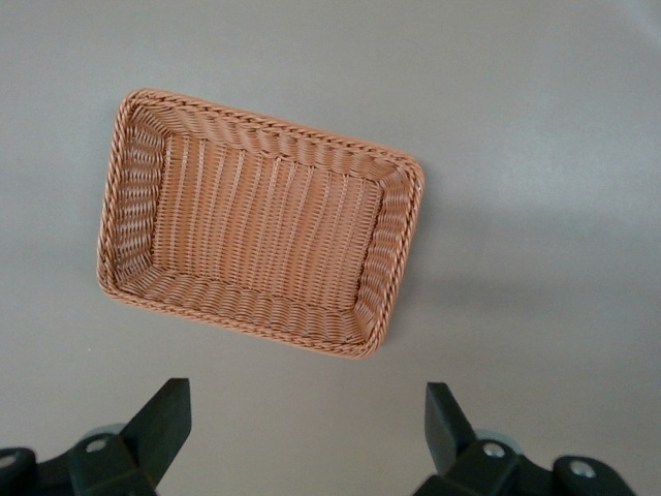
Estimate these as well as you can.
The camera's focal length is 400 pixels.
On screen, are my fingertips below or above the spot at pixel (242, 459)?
In the picture, the fingertips are above the spot at pixel (242, 459).
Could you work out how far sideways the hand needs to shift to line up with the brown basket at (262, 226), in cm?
Taken left-right from the claw, the brown basket at (262, 226) is located 8.1 cm to the left.
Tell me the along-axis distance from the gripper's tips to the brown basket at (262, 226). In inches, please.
Counting only the direction the gripper points, the brown basket at (262, 226) is ahead of the jaw tips by 13.9 in.
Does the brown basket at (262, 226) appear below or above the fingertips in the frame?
The brown basket at (262, 226) appears above the fingertips in the frame.
